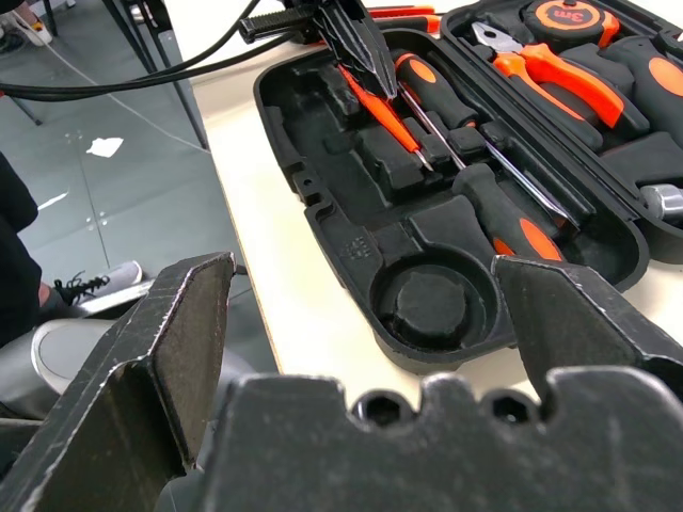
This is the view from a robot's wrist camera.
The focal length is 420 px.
What is the true 3D distance from the case located at (x=428, y=214) to the spot at (x=410, y=78)?
Roughly 12.2 cm in a straight line.
What is the true 3D distance from the spot at (x=649, y=339) to the spot at (x=76, y=209)?
Roughly 152.7 cm in a straight line.
What is the true 3D distance from the spot at (x=508, y=432) to the spot at (x=661, y=388)?
Roughly 2.2 cm in a straight line.
What is the true 3D distance from the spot at (x=489, y=302) to the spot at (x=586, y=191)?
Roughly 8.5 cm in a straight line.
Which is farther out, the spot at (x=508, y=432) or the case located at (x=428, y=214)?
The case located at (x=428, y=214) is the more distant one.
Estimate the extra distance from the camera to the spot at (x=76, y=209) compared with the spot at (x=586, y=191).
By about 109.1 cm.
Does the gap between the lens and the spot at (x=410, y=78) exceed 56 cm?
No
